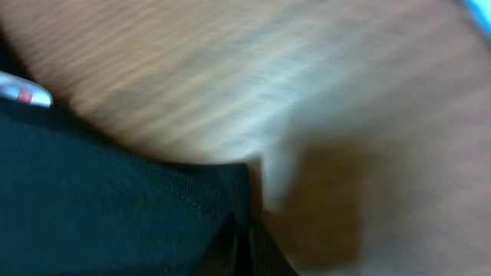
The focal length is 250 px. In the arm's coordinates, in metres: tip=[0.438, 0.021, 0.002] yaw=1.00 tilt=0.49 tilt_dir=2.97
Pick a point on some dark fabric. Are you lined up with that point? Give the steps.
Dark fabric: at (110, 211)
Going straight down, the gripper lands at: (247, 221)
Offset right in the picture ≈ -0.068 m
Offset up in the picture ≈ -0.002 m
Picture right, in the arm's axes = (cos(yaw), sin(yaw)) = (cos(1.00), sin(1.00)) = (0.540, 0.841)
Picture up, in the arm's axes = (-sin(yaw), cos(yaw)) = (-0.841, 0.540)
Move = offset right × picture right + offset up × picture up = -0.068 × (0.540, 0.841) + (-0.002) × (-0.841, 0.540) = (-0.035, -0.058) m
New position = tip + move = (0.438, 0.021) + (-0.035, -0.058) = (0.403, -0.037) m
Distance to move = √((-0.035)² + (-0.058)²) = 0.068 m
Lined up (within 0.02 m)? 0.068 ≥ 0.02, so no
